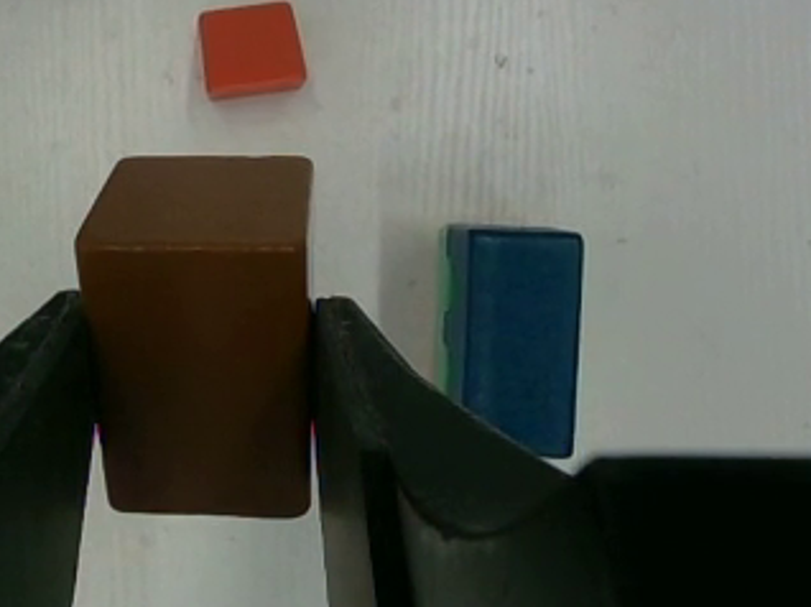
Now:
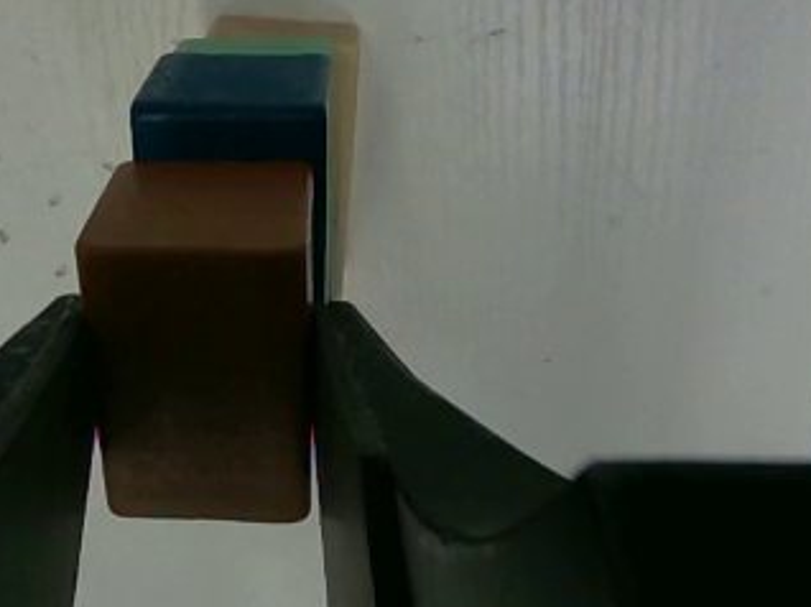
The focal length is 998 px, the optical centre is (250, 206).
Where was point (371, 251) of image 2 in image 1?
hidden
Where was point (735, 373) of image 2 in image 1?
hidden
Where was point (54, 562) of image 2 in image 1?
on the gripper
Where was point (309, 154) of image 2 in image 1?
moved
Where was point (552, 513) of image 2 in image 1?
on the gripper
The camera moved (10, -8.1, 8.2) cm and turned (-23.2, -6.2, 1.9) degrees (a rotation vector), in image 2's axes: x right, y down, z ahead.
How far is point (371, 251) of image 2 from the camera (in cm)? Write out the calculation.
In image 1: hidden, so can't triangulate
Depth ~ 21.9 cm
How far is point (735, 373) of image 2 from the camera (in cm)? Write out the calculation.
In image 1: hidden, so can't triangulate
Depth ~ 22.2 cm
